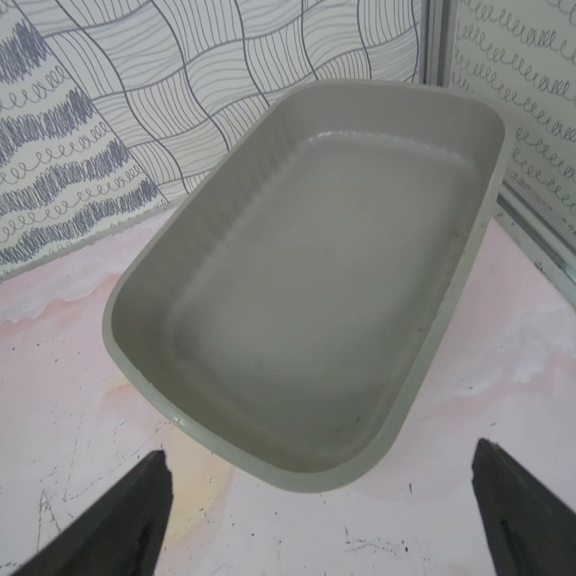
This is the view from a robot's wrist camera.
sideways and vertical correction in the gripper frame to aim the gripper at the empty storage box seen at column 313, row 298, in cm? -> 0.8cm to the left and 6.2cm down.
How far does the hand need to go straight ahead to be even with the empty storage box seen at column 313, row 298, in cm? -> Roughly 20.2cm.
